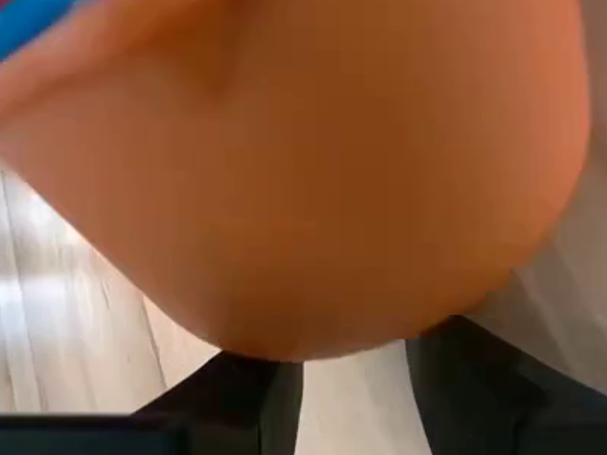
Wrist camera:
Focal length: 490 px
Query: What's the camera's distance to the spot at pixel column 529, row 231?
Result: 6.7 centimeters
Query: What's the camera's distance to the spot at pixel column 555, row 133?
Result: 6.1 centimeters
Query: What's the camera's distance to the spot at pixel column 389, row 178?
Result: 5.5 centimeters
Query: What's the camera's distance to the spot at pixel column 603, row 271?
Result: 8.6 centimeters
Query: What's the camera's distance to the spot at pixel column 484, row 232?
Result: 6.3 centimeters
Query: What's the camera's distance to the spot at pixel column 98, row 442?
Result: 3.5 centimeters
